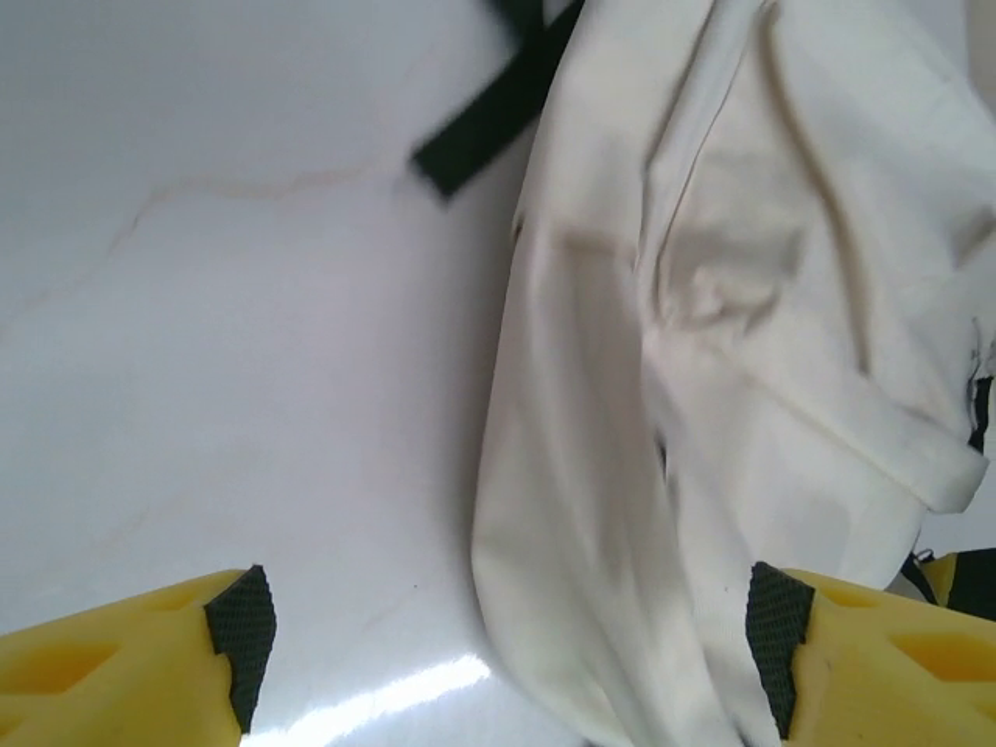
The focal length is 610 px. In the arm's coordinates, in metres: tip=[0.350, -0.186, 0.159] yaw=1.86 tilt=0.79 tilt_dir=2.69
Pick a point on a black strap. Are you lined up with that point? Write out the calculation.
Black strap: pixel (495, 117)
Spot straight below the gripper: (280, 503)
Error right in the picture: about 0.086 m
Error up in the picture: about 0.159 m
Picture right, in the arm's axes = (cos(yaw), sin(yaw)) = (cos(1.86), sin(1.86)) = (-0.285, 0.958)
Picture up, in the arm's axes = (-sin(yaw), cos(yaw)) = (-0.958, -0.285)
Move = error right * picture right + error up * picture up = 0.086 * (-0.285, 0.958) + 0.159 * (-0.958, -0.285) = (-0.177, 0.037) m
Target = tip + move = (0.350, -0.186) + (-0.177, 0.037) = (0.173, -0.149) m
Distance to move = sqrt((-0.177)^2 + 0.037^2) = 0.181 m
Lined up (within 0.02 m)? 0.181 >= 0.02, so no
